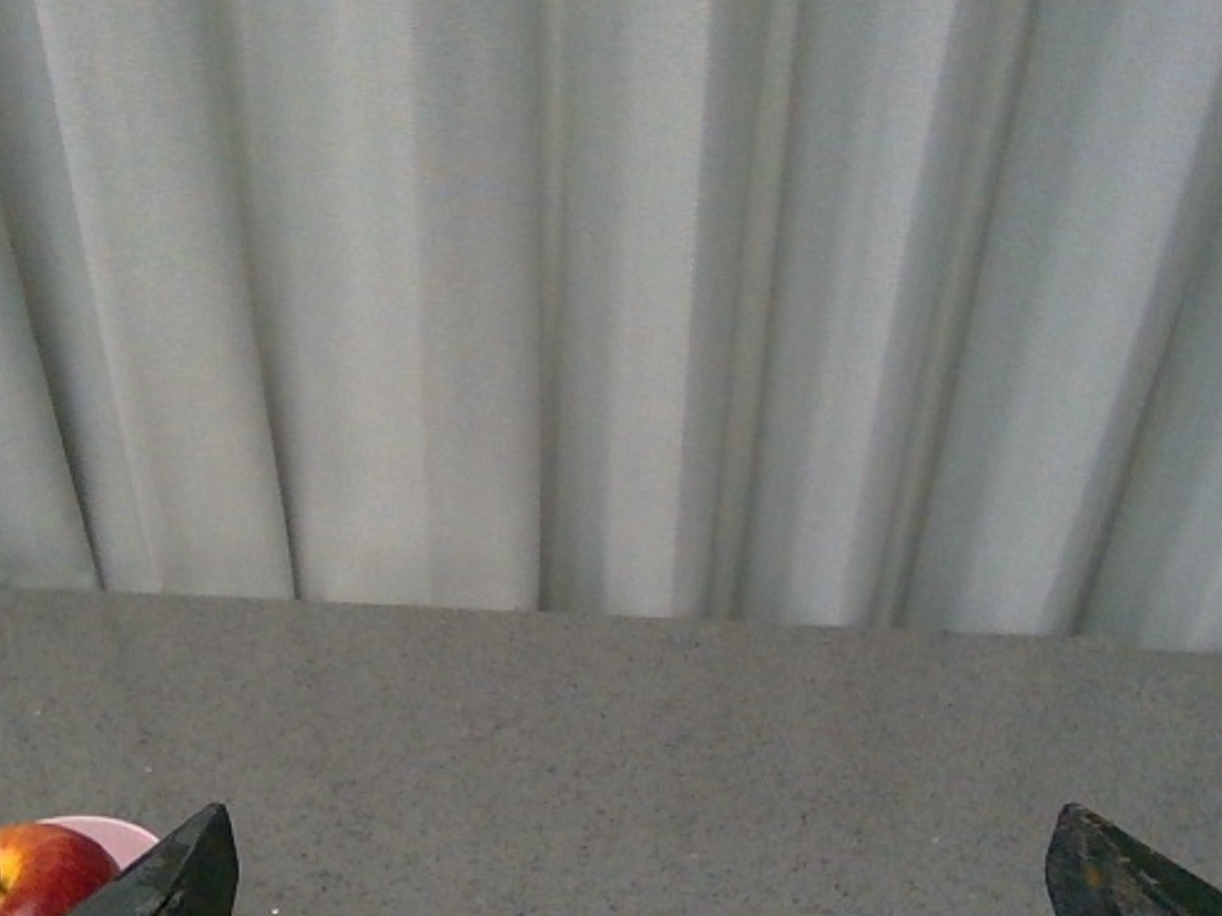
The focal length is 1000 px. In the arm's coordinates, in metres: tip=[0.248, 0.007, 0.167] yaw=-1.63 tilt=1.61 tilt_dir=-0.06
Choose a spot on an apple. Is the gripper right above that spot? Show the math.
Apple: pixel (1, 887)
Spot straight below the gripper: below the image
Error right in the image: about -0.214 m
Error up in the image: about 0.198 m
Image right, in the arm's axes = (cos(yaw), sin(yaw)) = (cos(-1.63), sin(-1.63)) = (-0.059, -0.998)
Image up, in the arm's axes = (-sin(yaw), cos(yaw)) = (0.998, -0.059)
Move = error right * image right + error up * image up = -0.214 * (-0.059, -0.998) + 0.198 * (0.998, -0.059) = (0.210, 0.202) m
Goal = tip + move = (0.248, 0.007) + (0.210, 0.202) = (0.458, 0.209) m
Distance to move = sqrt(0.210^2 + 0.202^2) = 0.291 m
Lined up (within 0.02 m)? 0.291 >= 0.02, so no
